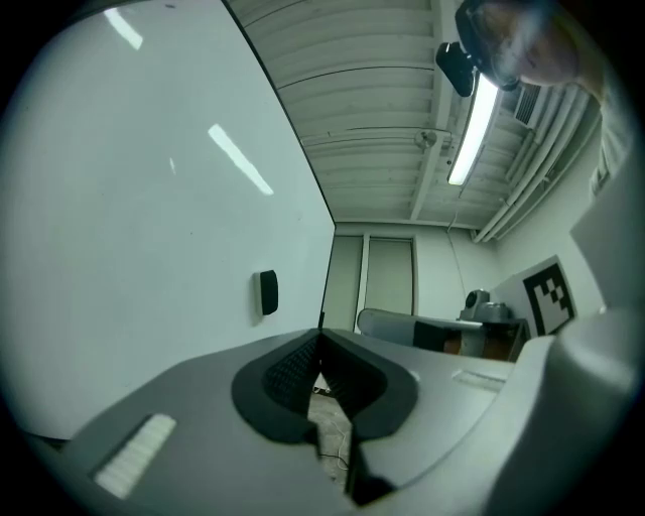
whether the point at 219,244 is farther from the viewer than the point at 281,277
No.
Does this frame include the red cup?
No.
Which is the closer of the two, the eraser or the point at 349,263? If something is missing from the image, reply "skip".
The eraser.
